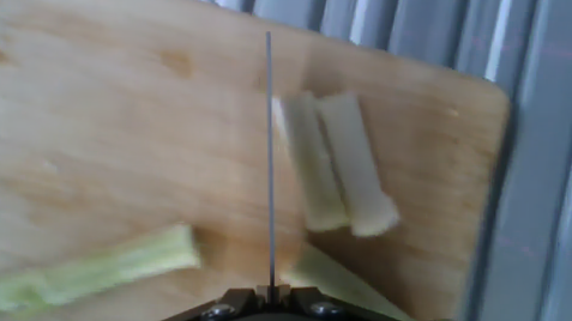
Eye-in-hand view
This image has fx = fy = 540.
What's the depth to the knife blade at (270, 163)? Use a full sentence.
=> In this image, the depth of the knife blade at (270, 163) is roughly 30.0 cm.
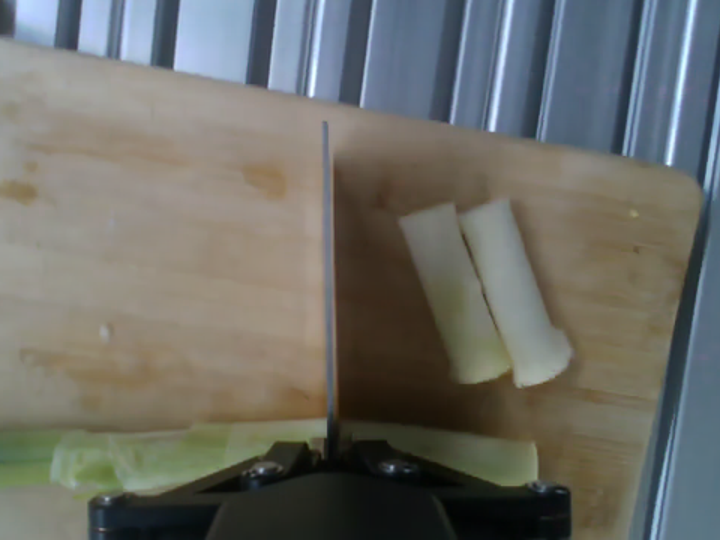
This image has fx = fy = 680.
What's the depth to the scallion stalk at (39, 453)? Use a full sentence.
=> In this image, the depth of the scallion stalk at (39, 453) is roughly 20.8 cm.
